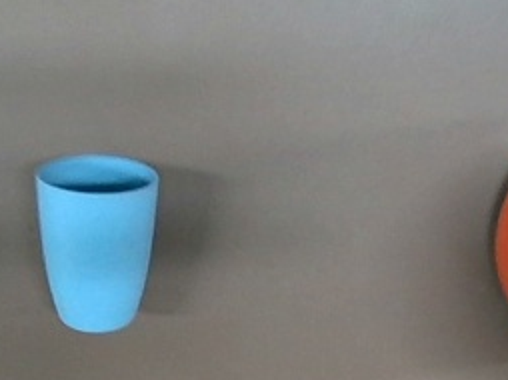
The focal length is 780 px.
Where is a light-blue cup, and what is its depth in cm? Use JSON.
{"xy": [99, 201], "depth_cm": 49.3}
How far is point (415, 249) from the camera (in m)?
0.563
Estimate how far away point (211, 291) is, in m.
0.576
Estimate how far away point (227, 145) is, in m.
0.540
